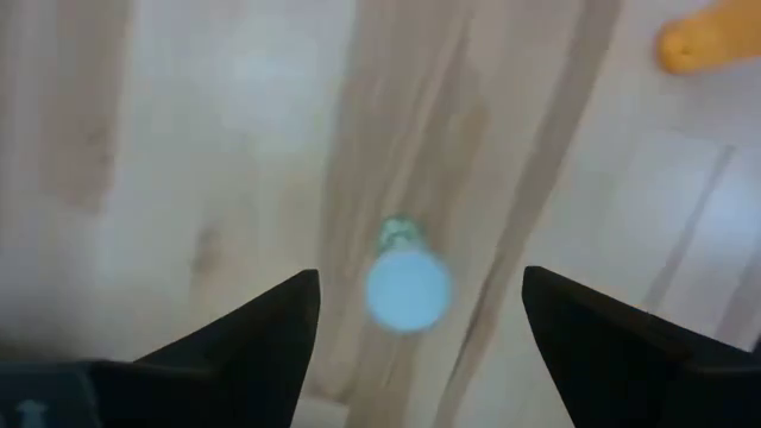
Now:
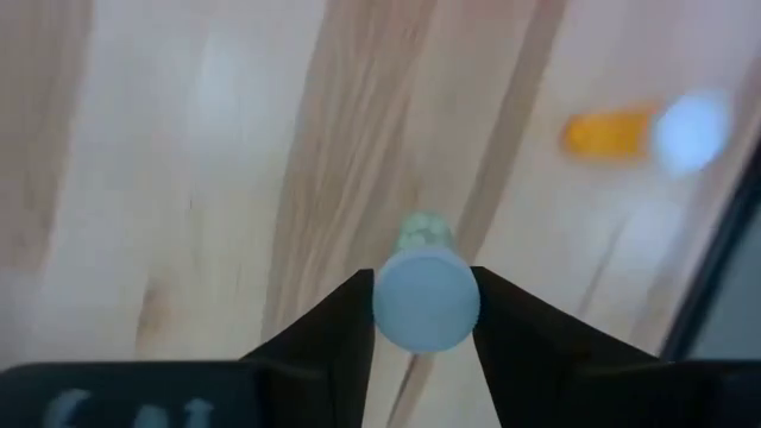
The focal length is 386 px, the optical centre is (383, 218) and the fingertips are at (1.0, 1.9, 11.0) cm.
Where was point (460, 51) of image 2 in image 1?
out of view
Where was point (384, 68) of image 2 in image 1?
out of view
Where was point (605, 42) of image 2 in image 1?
out of view
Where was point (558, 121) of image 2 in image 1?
[650, 31]
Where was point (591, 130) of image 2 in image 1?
[693, 35]
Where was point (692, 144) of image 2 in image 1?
out of view
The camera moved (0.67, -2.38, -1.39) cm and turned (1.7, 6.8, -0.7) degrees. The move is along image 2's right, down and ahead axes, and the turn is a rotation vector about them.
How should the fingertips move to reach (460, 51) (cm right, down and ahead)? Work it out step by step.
In image 1: out of view, so can't triangulate
Depth by eye: about 17.1 cm
Right of the camera = (x - centre x) * depth / focal length = (460 - 383) * 17.1 / 386 = 3.4 cm
Down from the camera = (y - centre y) * depth / focal length = (51 - 218) * 17.1 / 386 = -7.4 cm
From the fingertips = (right, down, depth) - fingertips = (3.4, -7.4, 17.1) - (1.0, 1.9, 11.0) = (2.4, -9.3, 6.1) cm
Between the fingers? no
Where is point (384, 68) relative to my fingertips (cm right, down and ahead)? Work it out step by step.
In image 1: out of view, so can't triangulate
Depth by eye: about 16.9 cm
Right of the camera = (x - centre x) * depth / focal length = (384 - 383) * 16.9 / 386 = 0.0 cm
Down from the camera = (y - centre y) * depth / focal length = (68 - 218) * 16.9 / 386 = -6.6 cm
From the fingertips = (right, down, depth) - fingertips = (0.0, -6.6, 16.9) - (1.0, 1.9, 11.0) = (-1.0, -8.5, 5.9) cm
Between the fingers? no
